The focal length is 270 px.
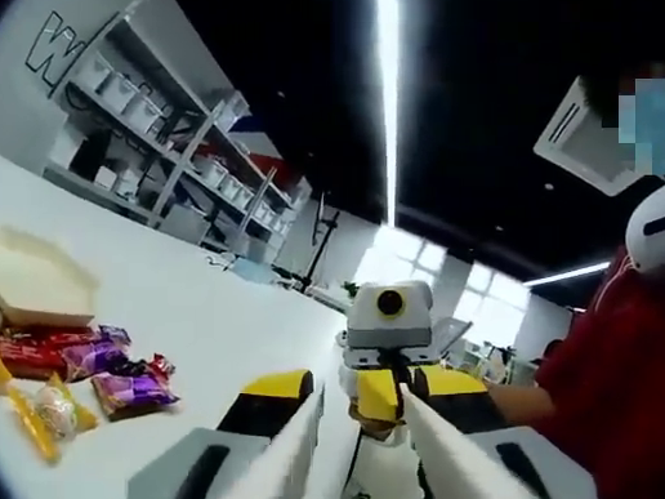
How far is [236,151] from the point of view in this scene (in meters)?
2.874

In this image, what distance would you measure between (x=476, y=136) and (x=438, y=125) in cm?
39.6

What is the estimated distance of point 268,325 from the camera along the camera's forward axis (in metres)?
0.687

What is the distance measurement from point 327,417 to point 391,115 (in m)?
2.591

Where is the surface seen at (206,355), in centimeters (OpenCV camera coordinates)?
(-18.6, 15.2, 34.6)

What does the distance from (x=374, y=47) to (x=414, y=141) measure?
1.304 m

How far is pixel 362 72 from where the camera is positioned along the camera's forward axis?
217.3 cm

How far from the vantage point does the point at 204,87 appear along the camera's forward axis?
2501mm

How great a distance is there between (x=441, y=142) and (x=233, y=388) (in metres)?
2.993

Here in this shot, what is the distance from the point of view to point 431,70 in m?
1.767

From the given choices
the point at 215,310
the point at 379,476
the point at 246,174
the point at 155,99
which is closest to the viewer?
the point at 379,476

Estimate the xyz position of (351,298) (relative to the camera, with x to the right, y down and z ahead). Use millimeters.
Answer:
(255, 681, 3750)

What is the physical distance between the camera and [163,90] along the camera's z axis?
195.6cm

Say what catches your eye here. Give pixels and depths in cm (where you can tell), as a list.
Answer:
- white table (224, 313): 58.8 cm
- beige hexagonal container (31, 277)

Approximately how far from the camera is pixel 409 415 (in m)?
0.085

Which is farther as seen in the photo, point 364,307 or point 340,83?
point 340,83

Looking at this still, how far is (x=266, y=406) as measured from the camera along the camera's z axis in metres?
0.078

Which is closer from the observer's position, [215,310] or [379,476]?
[379,476]
